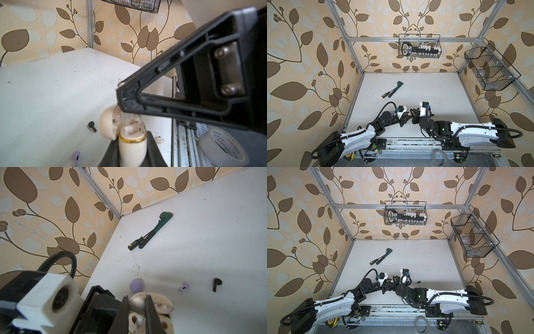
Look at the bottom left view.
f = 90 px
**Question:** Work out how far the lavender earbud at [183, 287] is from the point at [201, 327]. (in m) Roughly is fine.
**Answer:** 0.08 m

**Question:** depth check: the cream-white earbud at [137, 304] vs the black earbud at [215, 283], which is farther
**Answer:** the black earbud

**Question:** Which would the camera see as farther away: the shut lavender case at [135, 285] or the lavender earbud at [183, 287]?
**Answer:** the shut lavender case

